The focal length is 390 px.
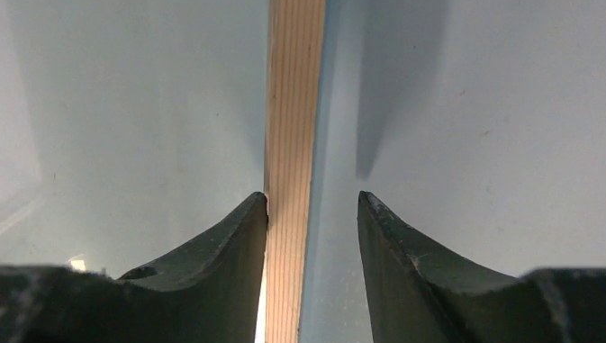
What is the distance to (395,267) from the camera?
3.19 inches

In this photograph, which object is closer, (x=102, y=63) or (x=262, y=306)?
(x=102, y=63)

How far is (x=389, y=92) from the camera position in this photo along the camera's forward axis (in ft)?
0.452

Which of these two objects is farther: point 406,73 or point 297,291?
point 297,291

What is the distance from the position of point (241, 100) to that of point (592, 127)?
12.8 cm

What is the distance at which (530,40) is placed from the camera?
12.5 centimetres

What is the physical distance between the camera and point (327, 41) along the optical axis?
13.3 centimetres

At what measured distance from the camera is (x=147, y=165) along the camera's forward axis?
0.529ft

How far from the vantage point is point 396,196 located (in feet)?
0.511

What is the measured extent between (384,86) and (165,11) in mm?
82

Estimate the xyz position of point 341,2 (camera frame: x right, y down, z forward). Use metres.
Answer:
(0.013, -0.056, 0.126)

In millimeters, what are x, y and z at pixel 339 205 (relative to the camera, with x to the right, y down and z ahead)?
(15, 14, 160)

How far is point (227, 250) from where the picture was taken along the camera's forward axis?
0.091 m

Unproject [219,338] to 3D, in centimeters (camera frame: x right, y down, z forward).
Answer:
(-1.6, 3.2, 7.6)

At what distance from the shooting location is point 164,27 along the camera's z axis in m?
0.136

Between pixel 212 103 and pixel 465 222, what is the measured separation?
111 millimetres

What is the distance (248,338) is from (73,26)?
124 millimetres

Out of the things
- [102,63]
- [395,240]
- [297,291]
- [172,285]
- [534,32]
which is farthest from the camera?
[297,291]

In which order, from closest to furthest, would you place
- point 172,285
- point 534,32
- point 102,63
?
point 172,285 → point 534,32 → point 102,63

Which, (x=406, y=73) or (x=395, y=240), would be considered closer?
(x=395, y=240)

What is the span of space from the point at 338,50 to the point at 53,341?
12.0 cm

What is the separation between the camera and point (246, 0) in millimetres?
129

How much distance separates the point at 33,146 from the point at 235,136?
0.286 feet
